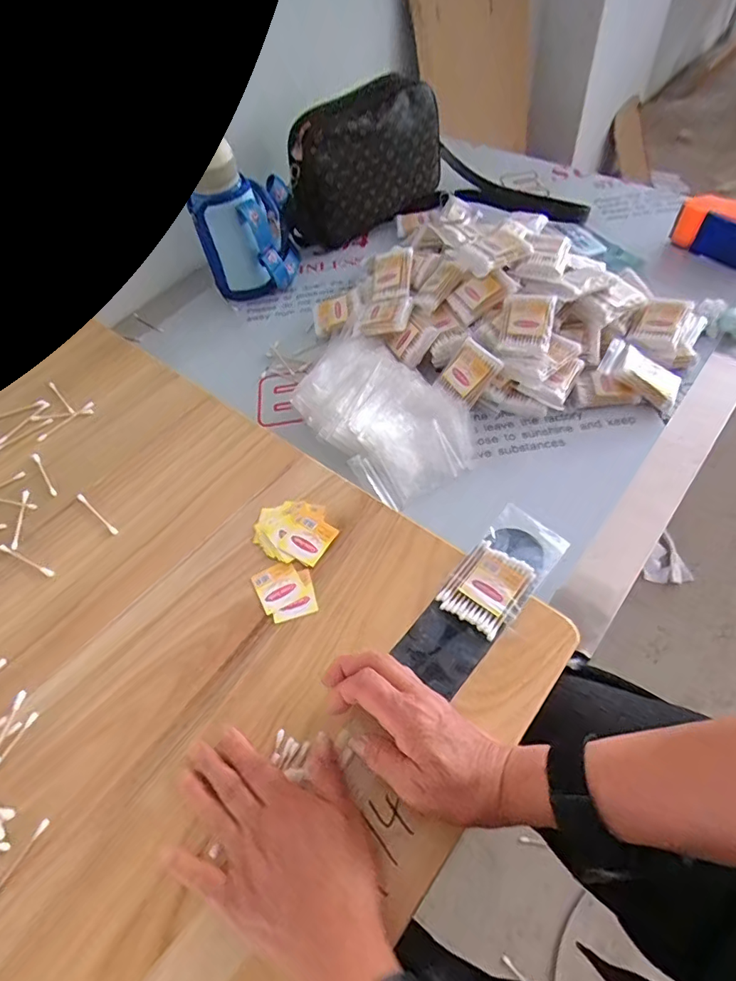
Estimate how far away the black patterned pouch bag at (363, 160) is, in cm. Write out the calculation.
Edges: (365, 83), (365, 235)
Real size: about 24.0 cm
Size in pixels = 235 - 83 = 152 px
Focal length: about 520 px
Distance = focal length * real size / size in pixels = 520 * 24.0 / 152 = 82.1 cm
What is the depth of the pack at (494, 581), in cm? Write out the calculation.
Edges: (540, 522), (461, 622)
Real size: about 11.3 cm
Size in pixels = sqrt((540 - 461)^2 + (622 - 522)^2) = 127 px
Distance = focal length * real size / size in pixels = 520 * 11.3 / 127 = 46.3 cm
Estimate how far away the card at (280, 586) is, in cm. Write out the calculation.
Edges: (256, 595), (300, 572)
Real size: about 4.5 cm
Size in pixels = sqrt((300 - 256)^2 + (595 - 572)^2) = 50 px
Distance = focal length * real size / size in pixels = 520 * 4.5 / 50 = 46.8 cm
